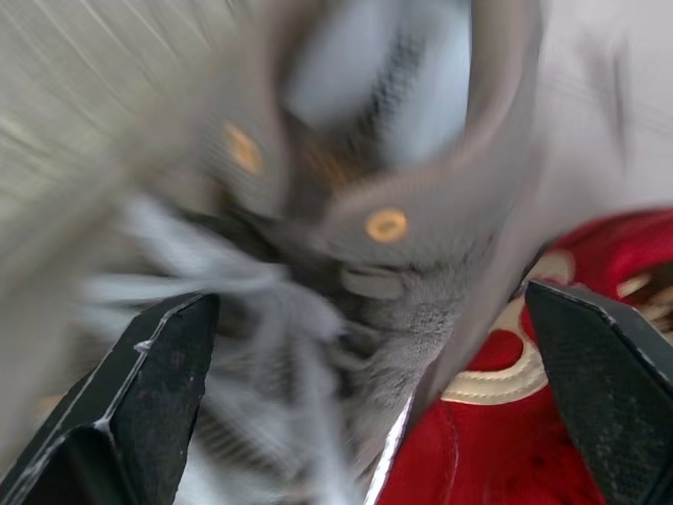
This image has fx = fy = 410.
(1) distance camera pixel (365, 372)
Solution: 11.1 centimetres.
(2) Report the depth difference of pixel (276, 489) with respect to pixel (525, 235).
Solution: -4.2 centimetres.
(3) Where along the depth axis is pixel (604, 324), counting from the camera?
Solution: 7.1 centimetres.
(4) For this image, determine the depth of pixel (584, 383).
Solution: 7.8 centimetres.
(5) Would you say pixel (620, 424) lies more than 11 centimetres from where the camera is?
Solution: No.
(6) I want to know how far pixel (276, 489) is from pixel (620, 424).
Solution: 7.3 centimetres.
